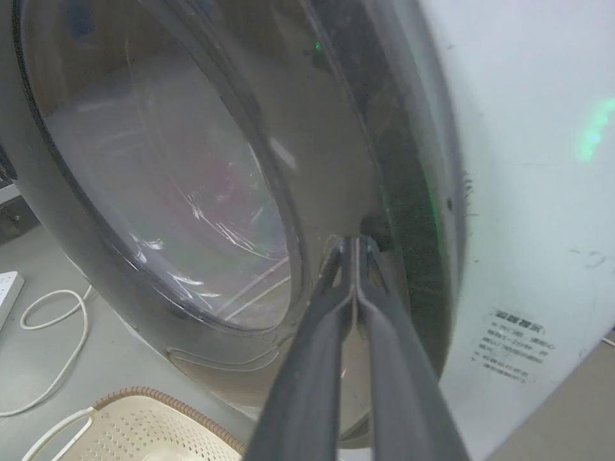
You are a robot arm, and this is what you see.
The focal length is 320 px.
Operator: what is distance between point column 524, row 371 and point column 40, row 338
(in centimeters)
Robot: approximately 92.9 centimeters
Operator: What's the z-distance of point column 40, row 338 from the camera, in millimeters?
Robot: approximately 739 millimeters
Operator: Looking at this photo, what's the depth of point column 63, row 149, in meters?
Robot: approximately 0.338 meters
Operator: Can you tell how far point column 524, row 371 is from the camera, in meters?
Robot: approximately 0.149 meters
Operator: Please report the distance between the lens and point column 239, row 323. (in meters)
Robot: approximately 0.307 meters
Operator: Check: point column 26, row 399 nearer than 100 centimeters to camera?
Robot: yes
